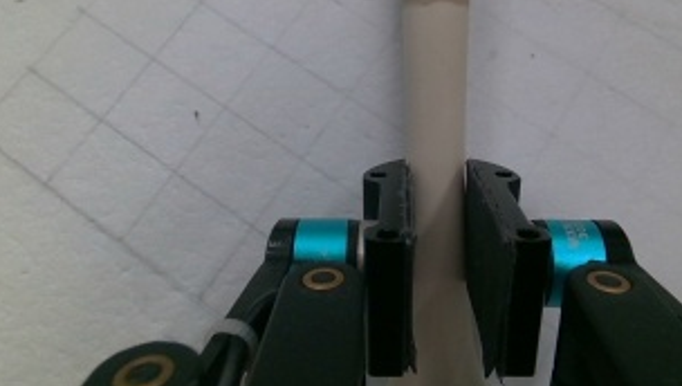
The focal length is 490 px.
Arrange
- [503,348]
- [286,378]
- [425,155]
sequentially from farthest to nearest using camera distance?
1. [425,155]
2. [503,348]
3. [286,378]

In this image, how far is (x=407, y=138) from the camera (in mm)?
108

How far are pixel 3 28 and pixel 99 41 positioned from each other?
2.6cm

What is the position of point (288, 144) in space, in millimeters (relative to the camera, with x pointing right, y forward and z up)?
(-13, 122, 12)

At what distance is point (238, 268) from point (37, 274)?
47 millimetres

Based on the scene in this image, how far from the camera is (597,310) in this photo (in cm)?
5.8

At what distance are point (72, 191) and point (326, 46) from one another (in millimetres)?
72

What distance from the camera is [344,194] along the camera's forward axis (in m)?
0.118

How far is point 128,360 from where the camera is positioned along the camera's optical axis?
0.193 feet

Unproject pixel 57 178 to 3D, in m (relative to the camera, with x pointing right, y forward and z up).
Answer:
(-0.069, 0.126, 0.004)

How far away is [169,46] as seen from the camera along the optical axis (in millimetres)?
131

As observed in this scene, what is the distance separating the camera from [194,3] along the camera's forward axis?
0.133m

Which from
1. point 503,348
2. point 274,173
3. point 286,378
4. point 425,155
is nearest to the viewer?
point 286,378

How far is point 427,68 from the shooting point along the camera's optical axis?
0.352 ft

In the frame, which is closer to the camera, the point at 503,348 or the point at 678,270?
the point at 503,348

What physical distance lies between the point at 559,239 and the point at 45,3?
5.59 inches

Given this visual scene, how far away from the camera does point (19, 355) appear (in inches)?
4.64

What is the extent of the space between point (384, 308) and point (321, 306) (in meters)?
0.015

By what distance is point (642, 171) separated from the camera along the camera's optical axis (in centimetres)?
11.2

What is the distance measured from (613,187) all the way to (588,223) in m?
0.046

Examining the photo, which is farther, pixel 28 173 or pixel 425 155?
pixel 28 173

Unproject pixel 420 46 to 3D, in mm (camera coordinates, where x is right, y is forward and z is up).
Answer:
(18, 108, 33)
